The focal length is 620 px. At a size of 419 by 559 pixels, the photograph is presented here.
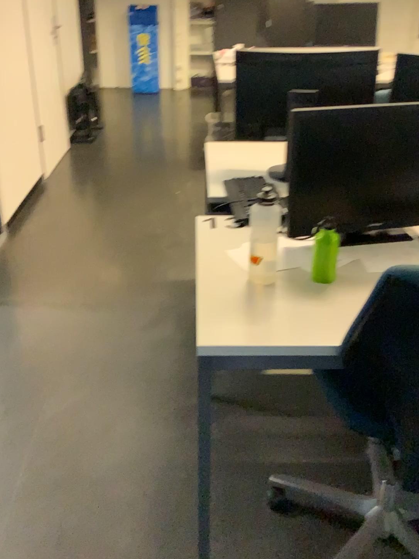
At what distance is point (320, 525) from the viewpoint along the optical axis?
1.80 meters

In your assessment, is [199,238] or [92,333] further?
[92,333]

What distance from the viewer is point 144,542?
1.78m

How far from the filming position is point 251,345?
1.35 m

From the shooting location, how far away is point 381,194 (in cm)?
184

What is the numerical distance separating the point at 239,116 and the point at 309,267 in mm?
1007

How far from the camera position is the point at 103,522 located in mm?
1843

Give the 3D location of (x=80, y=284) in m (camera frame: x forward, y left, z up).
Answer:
(3.20, 0.67, -0.03)

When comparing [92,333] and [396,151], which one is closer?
[396,151]

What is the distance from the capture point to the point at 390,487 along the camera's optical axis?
1445 mm

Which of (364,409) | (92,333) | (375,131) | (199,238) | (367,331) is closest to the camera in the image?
(367,331)

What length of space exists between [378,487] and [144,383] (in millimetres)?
1156

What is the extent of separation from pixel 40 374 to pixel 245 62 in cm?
148

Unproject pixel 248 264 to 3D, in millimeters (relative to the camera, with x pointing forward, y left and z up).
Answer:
(1678, -107, 41)

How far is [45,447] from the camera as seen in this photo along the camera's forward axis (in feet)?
6.98

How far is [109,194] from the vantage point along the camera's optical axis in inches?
176

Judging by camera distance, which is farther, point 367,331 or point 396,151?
point 396,151

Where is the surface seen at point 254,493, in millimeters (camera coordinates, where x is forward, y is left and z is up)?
(1932, -139, -658)

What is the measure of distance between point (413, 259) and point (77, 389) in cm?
136

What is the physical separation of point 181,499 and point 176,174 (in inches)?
132

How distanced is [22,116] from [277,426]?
296cm

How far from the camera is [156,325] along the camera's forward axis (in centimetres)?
285

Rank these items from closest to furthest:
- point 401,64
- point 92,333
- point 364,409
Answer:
1. point 364,409
2. point 401,64
3. point 92,333
